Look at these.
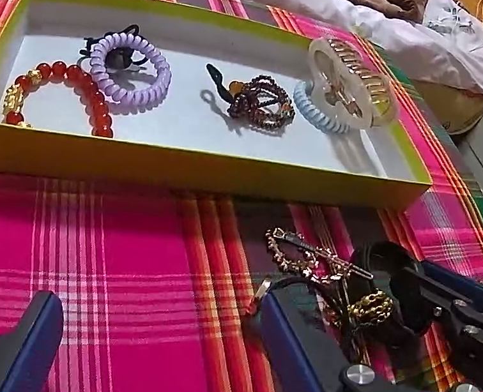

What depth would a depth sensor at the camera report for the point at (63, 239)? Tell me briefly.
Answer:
The point at (63, 239) sits about 0.161 metres away.
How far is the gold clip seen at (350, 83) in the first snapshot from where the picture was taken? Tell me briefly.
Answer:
Depth: 0.268 metres.
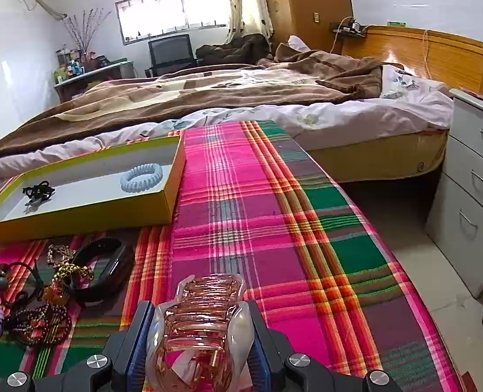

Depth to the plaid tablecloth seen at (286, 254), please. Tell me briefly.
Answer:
The depth is 0.202 metres.
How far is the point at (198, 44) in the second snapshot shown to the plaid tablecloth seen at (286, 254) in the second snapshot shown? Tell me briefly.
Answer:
approx 2.932 metres
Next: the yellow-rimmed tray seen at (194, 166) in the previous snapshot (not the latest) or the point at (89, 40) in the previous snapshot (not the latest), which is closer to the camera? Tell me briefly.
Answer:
The yellow-rimmed tray seen at (194, 166) in the previous snapshot (not the latest), it seems.
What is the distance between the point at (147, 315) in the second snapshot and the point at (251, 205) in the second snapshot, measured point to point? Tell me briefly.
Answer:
Somewhere around 0.175 metres.
